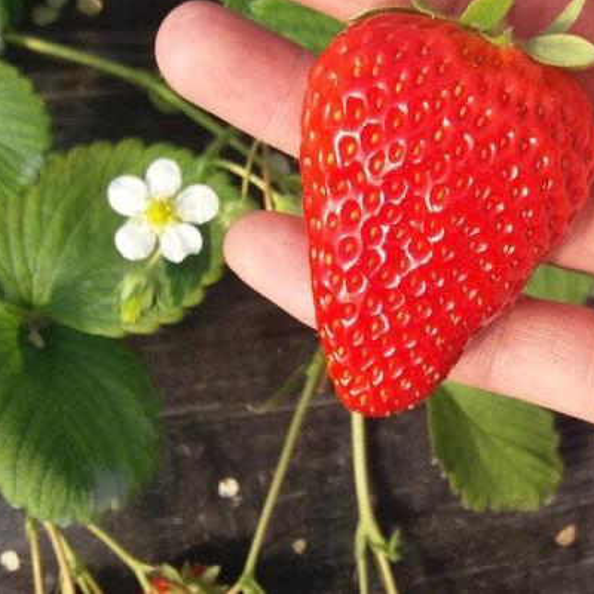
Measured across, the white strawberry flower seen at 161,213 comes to 2.2 cm.
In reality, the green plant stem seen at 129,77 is 0.3 cm wide.
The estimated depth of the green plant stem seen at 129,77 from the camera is 41.1 cm.
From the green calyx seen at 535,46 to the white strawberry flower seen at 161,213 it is 10.3 cm.
